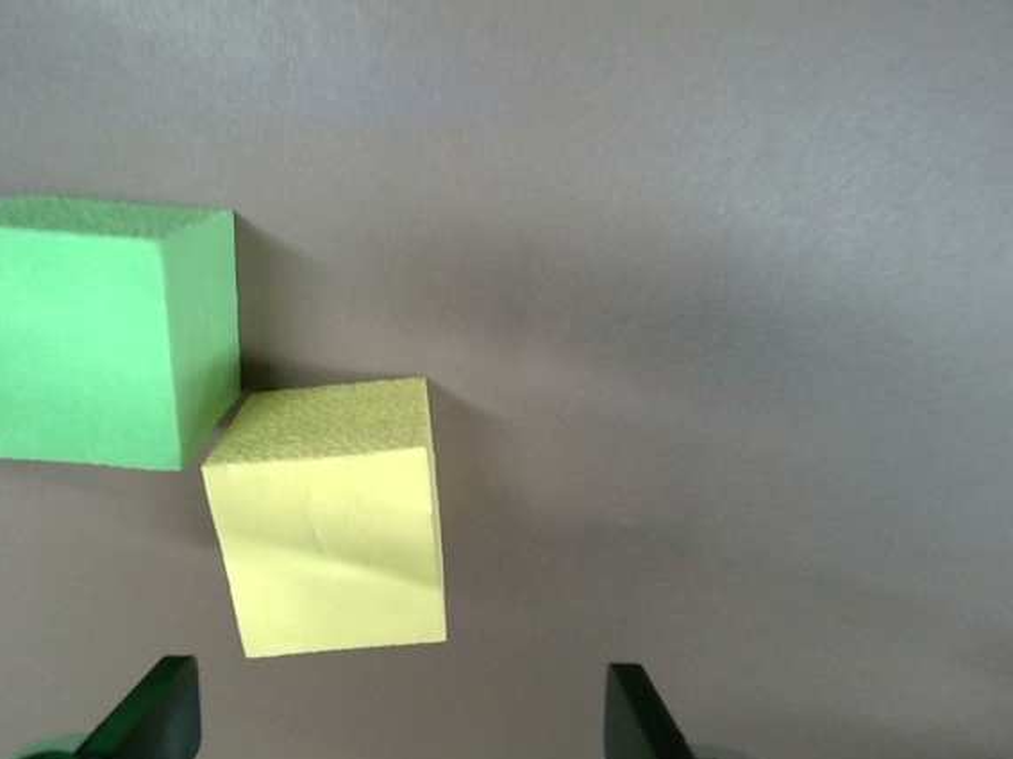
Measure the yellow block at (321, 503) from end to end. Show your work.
Real size ≈ 8.2 cm
Endpoints: (311, 388), (334, 648)
Apparent size = √((334 − 311)² + (648 − 388)²) = 261 px
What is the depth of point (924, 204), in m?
0.215
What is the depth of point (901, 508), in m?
0.259
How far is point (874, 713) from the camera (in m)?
0.301
